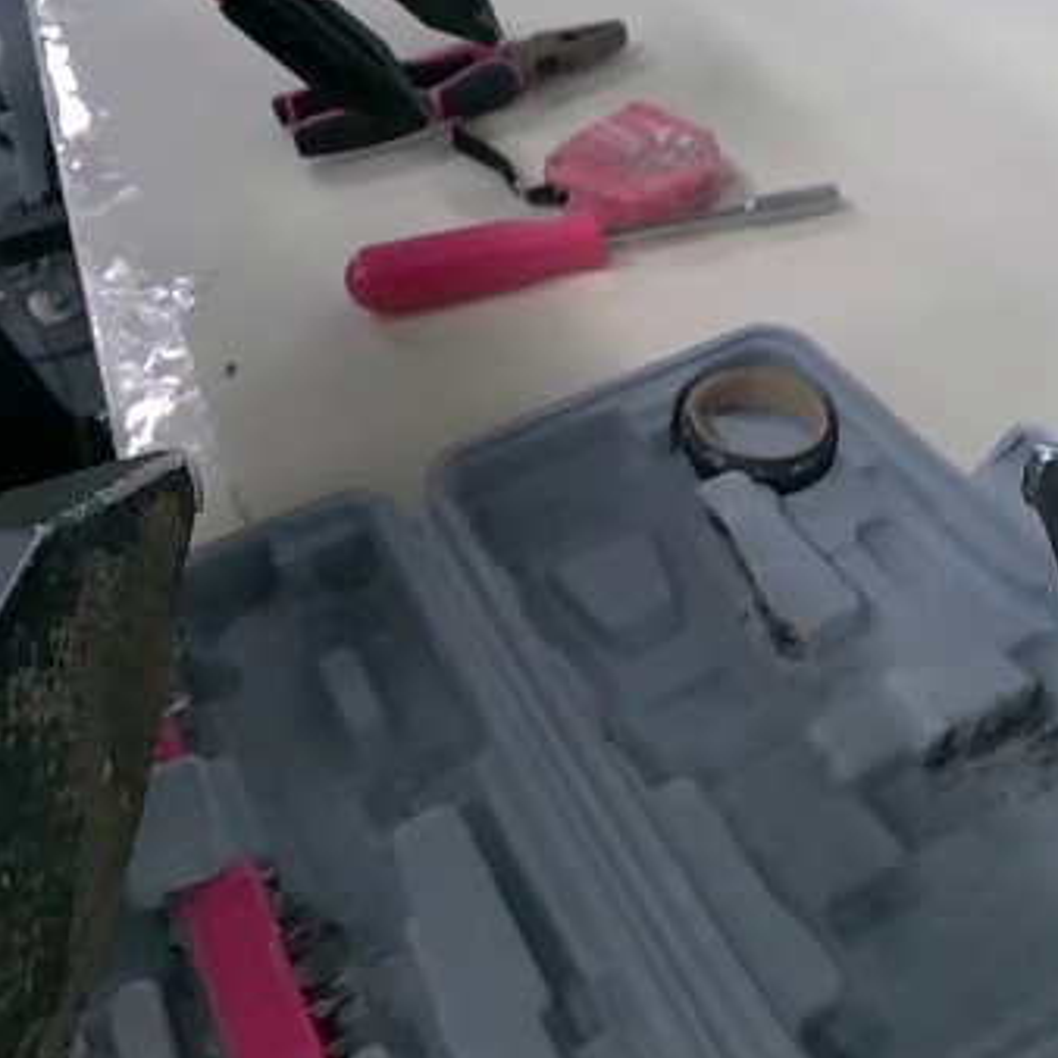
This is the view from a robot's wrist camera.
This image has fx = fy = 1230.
Prompt: If you measured from the camera, would the pliers at [464, 79] or the dark tape roll at [755, 386] be closer?
Response: The dark tape roll.

Prompt: check: width of the dark tape roll at [755, 386] < 0.02 m? True or false?
Response: False.

Prompt: depth from camera for the tool case at [671, 884]
[meters]
Response: About 0.234 m.

